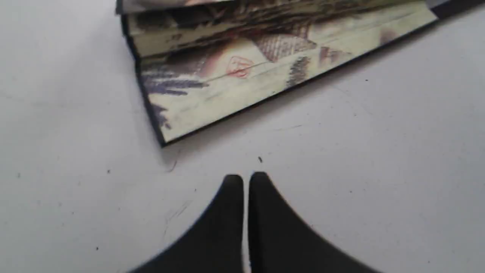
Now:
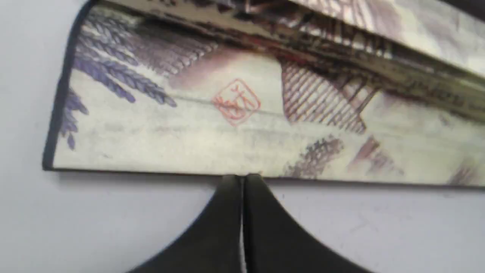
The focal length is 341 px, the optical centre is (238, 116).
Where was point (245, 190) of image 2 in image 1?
on the gripper
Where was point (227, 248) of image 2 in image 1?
on the gripper
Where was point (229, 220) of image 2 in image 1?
on the gripper
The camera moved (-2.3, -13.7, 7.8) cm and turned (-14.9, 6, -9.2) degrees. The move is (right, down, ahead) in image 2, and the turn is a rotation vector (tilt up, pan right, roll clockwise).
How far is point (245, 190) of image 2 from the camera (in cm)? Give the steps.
Match in image 1: it moves with the camera, so can't triangulate
Estimated depth: about 10.4 cm
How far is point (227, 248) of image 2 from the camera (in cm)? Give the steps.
Match in image 1: it moves with the camera, so can't triangulate
Estimated depth: about 7.0 cm
